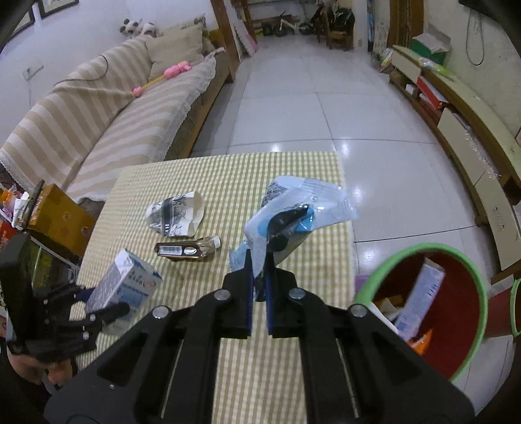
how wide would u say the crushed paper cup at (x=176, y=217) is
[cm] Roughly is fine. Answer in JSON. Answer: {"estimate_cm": 6}
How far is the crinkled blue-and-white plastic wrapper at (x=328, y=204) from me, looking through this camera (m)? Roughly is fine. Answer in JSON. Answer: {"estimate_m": 0.11}
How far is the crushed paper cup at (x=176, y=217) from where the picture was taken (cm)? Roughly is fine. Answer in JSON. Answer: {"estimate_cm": 30}
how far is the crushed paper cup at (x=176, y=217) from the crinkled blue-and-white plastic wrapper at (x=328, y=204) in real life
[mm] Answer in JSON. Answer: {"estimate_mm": 257}
